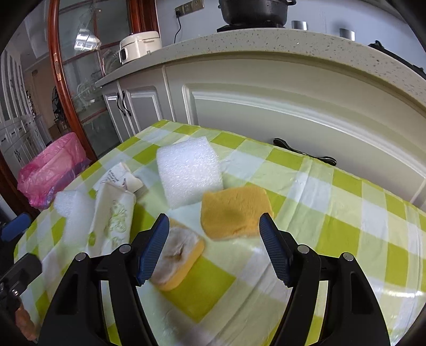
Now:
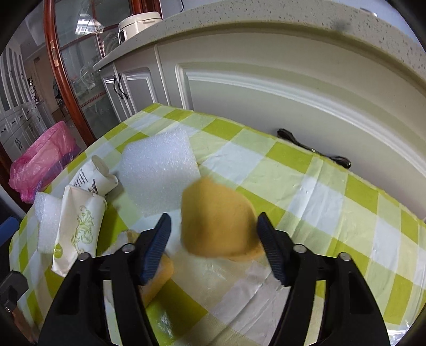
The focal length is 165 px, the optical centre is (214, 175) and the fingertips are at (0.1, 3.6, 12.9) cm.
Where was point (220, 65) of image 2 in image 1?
[223, 86]
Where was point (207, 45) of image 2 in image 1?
[213, 68]
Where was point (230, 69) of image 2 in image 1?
[232, 89]
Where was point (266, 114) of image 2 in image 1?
[263, 126]
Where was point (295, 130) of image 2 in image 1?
[287, 138]
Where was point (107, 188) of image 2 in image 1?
[135, 187]
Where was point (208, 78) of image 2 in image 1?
[213, 97]
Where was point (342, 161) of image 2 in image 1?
[329, 160]
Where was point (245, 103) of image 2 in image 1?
[245, 118]
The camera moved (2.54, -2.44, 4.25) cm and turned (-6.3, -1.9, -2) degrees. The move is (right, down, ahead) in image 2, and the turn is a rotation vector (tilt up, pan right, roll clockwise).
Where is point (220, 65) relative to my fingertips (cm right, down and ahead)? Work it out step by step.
In image 1: (223, 86)
Lens distortion: too large to triangulate
Depth by eye ≈ 22.9 cm
Right of the camera ≈ 0.9 cm
Down from the camera ≈ -18.4 cm
Offset = (right, down, depth) - fingertips = (0.9, -18.4, 22.9) - (0.1, 3.6, 12.9) = (0.8, -22.0, 10.0) cm
Between the fingers? no
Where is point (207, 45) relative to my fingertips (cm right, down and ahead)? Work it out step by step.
In image 1: (213, 68)
Lens distortion: too large to triangulate
Depth by eye ≈ 20.8 cm
Right of the camera ≈ -1.1 cm
Down from the camera ≈ -21.5 cm
Offset = (right, down, depth) - fingertips = (-1.1, -21.5, 20.8) - (0.1, 3.6, 12.9) = (-1.2, -25.1, 7.9) cm
Between the fingers? no
